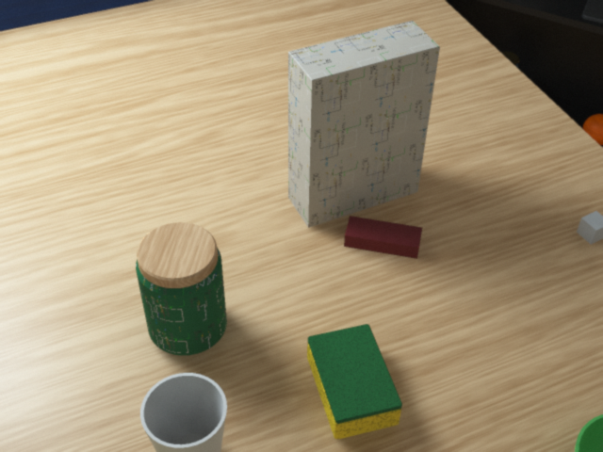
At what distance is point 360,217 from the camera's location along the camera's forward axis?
39.46 inches

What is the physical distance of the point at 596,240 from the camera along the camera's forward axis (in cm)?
100.5

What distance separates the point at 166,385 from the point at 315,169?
0.323 m

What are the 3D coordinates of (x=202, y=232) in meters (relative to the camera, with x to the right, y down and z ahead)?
(-0.102, 0.006, 0.835)

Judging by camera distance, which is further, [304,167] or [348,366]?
[304,167]

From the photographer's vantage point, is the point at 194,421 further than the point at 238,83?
No

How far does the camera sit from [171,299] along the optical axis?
806mm

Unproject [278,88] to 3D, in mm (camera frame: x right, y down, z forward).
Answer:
(-35, -206, 1223)

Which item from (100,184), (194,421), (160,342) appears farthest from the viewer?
(100,184)

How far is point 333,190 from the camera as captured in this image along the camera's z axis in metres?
0.991

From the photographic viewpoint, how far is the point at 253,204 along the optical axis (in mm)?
1046

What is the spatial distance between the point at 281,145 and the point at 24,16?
1.699 feet

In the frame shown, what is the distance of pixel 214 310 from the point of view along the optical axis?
0.846 metres

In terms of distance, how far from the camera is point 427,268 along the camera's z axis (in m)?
0.972

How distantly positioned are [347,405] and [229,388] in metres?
0.132

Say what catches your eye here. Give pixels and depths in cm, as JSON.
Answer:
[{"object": "block", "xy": [591, 227], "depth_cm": 99.1}, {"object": "cup", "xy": [185, 414], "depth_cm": 79.1}]

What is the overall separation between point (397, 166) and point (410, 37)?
0.549 ft

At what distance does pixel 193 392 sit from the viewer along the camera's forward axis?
771 millimetres
